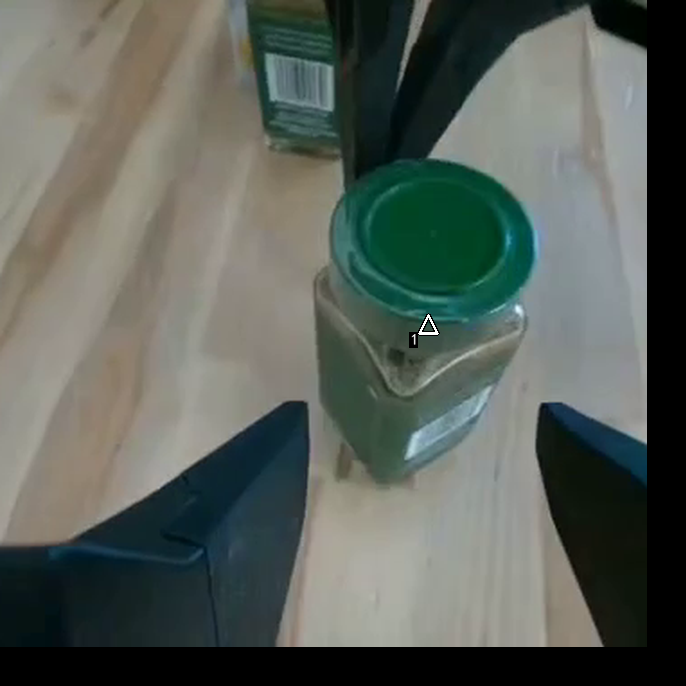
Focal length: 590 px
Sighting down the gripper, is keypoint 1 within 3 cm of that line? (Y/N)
Y.
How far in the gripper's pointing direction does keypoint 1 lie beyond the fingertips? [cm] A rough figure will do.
~1 cm.
